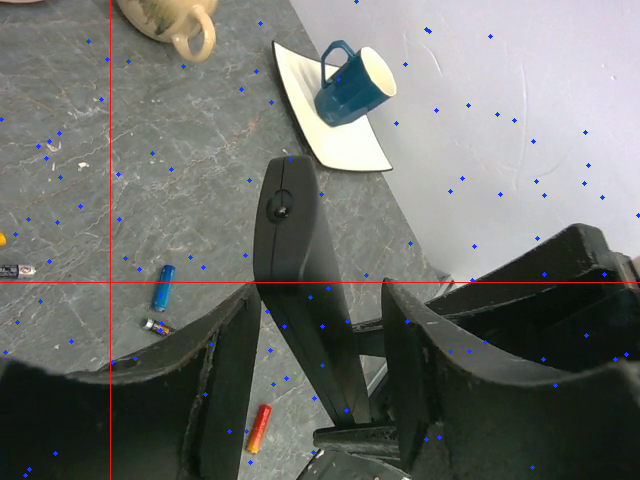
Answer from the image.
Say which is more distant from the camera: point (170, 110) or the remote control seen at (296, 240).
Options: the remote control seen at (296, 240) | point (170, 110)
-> point (170, 110)
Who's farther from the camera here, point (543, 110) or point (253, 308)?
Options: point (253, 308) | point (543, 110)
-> point (543, 110)
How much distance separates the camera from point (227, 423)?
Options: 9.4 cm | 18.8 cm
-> 9.4 cm
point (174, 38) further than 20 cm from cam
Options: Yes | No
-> Yes
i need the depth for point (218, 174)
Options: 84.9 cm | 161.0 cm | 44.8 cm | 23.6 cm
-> 44.8 cm
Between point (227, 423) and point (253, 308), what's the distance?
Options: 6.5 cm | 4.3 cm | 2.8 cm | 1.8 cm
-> 4.3 cm
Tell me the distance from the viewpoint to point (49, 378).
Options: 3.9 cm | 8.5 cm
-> 3.9 cm
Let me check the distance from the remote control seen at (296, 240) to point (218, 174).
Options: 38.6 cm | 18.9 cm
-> 38.6 cm
